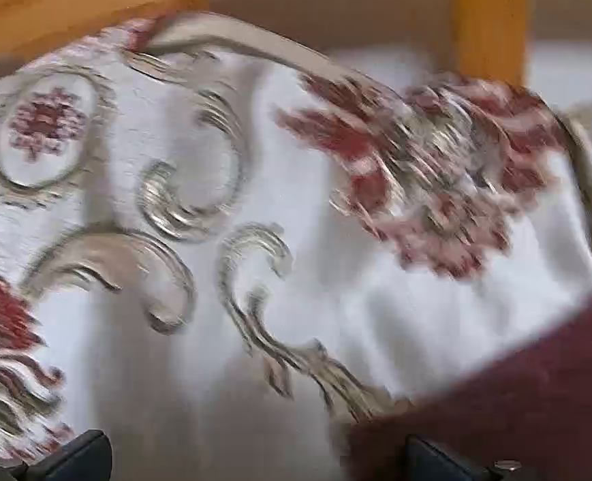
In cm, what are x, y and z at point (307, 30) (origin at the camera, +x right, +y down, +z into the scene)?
(0.9, -12.8, 29.2)

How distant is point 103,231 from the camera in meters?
0.196

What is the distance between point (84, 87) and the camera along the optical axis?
0.221 metres

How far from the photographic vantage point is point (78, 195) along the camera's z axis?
0.650 feet

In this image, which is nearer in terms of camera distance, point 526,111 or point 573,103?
point 526,111

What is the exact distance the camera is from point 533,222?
22.5 centimetres

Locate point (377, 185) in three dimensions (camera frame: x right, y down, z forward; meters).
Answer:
(0.040, -0.027, 0.248)

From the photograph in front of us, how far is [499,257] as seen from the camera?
0.220 meters

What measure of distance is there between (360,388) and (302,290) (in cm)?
5.0

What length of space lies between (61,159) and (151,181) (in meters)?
0.041

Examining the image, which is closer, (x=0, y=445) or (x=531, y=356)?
(x=0, y=445)

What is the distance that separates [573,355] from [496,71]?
0.196 m

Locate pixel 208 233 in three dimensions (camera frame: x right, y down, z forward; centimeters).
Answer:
(-3.7, -0.3, 21.7)

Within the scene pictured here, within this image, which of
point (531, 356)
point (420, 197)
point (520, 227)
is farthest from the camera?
point (420, 197)

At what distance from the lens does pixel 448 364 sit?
0.191 metres

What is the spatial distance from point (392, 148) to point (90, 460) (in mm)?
205

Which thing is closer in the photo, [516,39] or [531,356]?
[531,356]

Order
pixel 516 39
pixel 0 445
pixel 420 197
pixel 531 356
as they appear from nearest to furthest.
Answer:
pixel 0 445, pixel 531 356, pixel 420 197, pixel 516 39

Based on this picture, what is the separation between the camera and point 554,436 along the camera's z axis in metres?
0.145

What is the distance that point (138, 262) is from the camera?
0.198m

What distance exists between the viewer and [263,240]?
223mm

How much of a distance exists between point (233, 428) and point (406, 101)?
19.8 centimetres

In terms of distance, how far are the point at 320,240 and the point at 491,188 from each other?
0.305 feet
